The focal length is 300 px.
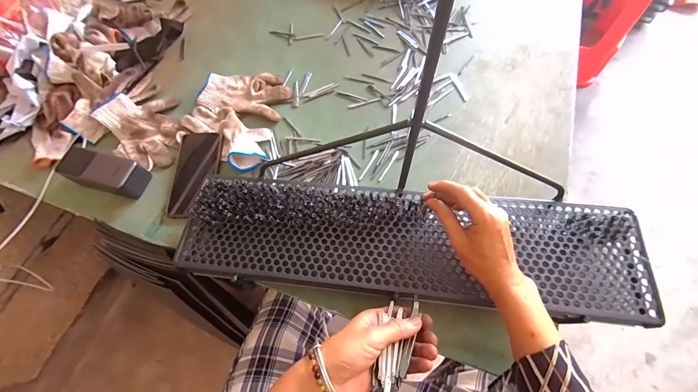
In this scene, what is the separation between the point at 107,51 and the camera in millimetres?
617

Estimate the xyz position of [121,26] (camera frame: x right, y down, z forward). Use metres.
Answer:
(-0.510, -0.380, 0.672)

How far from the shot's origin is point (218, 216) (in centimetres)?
43.2

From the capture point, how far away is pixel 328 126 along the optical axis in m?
0.57

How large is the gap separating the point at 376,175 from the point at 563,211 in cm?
27.3

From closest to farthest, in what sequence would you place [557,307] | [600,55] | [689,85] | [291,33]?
[557,307]
[291,33]
[600,55]
[689,85]

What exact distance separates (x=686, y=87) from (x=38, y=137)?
2.46m

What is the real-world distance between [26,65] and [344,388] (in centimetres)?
80.1

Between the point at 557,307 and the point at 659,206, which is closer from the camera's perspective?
the point at 557,307

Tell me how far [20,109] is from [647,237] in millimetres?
1878

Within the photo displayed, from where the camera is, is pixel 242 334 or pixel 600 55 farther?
pixel 600 55

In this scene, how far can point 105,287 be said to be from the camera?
3.265ft

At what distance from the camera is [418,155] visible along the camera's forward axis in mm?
539

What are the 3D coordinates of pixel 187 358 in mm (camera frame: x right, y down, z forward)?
(-534, 536, 987)

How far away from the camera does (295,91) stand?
60.9 cm

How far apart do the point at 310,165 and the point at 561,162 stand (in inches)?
16.94

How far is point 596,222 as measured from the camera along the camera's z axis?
392 millimetres

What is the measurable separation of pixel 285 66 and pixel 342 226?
419mm

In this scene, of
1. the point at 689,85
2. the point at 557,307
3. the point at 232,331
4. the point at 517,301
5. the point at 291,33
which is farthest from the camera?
the point at 689,85

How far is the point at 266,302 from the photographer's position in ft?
1.76

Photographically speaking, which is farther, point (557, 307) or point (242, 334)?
point (242, 334)

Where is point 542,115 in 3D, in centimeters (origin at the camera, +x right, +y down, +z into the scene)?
(36.0, -15.0, 55.6)

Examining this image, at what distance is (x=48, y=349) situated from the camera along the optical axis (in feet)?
2.90
